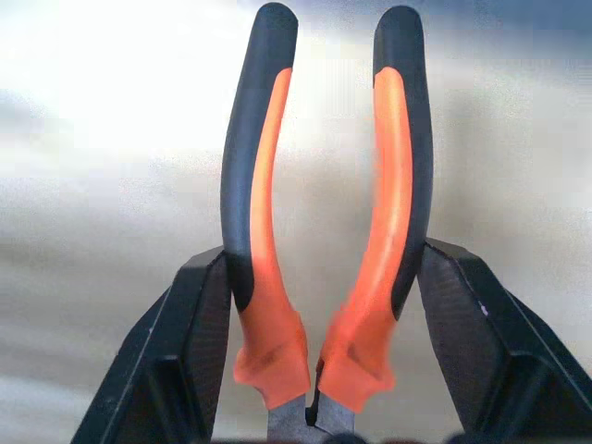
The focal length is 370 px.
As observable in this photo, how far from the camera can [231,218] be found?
84 mm

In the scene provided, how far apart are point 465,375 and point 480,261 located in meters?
0.024

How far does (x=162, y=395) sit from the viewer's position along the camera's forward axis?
0.205ft

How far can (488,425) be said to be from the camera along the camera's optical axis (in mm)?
67

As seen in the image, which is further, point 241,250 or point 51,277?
point 51,277

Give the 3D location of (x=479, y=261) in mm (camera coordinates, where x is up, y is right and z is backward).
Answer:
(-8, 41, -77)

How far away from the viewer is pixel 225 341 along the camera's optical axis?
85mm

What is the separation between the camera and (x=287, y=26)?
3.52 inches

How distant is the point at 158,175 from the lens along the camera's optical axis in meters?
0.158

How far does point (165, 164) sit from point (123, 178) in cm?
1.9

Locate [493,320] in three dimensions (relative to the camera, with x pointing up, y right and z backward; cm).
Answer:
(-1.8, 3.7, -6.5)

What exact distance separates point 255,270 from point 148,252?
8.1 cm

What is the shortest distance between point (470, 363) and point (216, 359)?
0.170 feet

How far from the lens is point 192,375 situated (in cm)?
6.5

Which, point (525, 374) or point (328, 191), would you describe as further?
point (328, 191)

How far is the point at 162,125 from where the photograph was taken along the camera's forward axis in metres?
0.164

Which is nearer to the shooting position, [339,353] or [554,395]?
[554,395]

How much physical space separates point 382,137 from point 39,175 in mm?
146

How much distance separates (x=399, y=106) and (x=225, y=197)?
4.6cm

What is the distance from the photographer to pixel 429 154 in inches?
3.47

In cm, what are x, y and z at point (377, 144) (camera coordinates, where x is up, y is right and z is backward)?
(1.9, 2.2, -9.0)

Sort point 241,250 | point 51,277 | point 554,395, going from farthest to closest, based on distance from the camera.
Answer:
point 51,277 → point 241,250 → point 554,395

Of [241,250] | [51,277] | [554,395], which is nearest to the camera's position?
[554,395]
